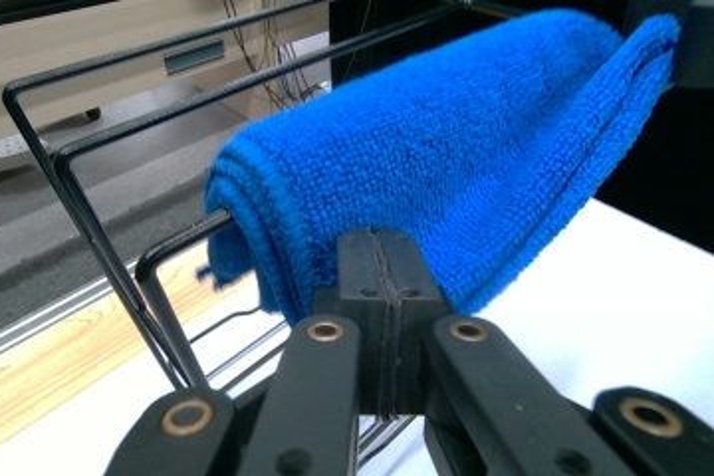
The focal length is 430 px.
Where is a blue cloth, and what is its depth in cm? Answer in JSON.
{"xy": [459, 149], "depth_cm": 14.1}
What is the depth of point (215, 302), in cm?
40.6
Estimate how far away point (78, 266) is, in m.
1.240
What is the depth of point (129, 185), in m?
1.500
